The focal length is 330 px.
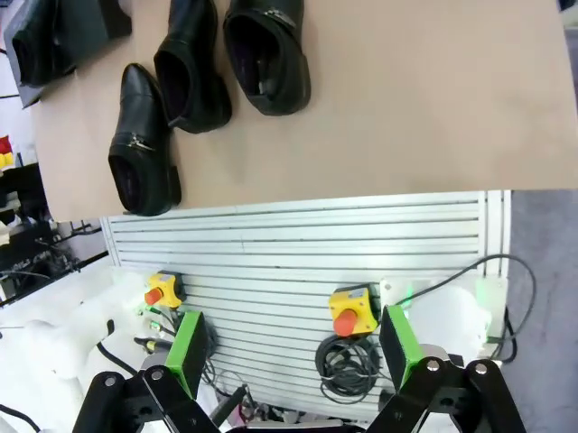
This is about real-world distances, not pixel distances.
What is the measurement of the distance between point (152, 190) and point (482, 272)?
1.908 feet

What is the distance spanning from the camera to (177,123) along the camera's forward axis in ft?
1.319

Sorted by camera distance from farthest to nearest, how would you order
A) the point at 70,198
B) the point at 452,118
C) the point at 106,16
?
the point at 70,198, the point at 106,16, the point at 452,118

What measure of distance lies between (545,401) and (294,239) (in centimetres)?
175.0

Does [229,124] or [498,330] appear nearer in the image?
[229,124]

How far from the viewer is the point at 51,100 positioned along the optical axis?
66.0cm

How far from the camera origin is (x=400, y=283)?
58.5 centimetres

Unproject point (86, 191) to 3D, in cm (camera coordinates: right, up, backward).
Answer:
(-48.7, 7.6, -68.3)

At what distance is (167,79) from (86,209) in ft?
1.553

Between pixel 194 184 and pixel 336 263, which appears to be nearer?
pixel 194 184

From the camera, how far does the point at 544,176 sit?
322mm

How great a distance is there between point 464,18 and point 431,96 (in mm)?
115

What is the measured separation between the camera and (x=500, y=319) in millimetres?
503

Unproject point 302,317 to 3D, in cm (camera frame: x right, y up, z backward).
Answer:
(2.9, -20.7, -70.6)

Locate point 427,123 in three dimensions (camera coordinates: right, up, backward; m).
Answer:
(0.170, 0.123, -0.368)

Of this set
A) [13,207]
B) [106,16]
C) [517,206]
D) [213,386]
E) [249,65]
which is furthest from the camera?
[13,207]

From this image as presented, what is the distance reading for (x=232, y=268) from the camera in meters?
0.744

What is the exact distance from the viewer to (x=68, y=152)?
679 millimetres

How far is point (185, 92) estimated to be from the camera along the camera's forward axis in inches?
16.58

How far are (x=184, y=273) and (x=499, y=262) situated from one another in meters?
0.721

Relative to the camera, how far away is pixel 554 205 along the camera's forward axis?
985 mm

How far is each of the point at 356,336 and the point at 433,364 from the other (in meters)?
0.594

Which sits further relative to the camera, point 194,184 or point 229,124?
point 194,184
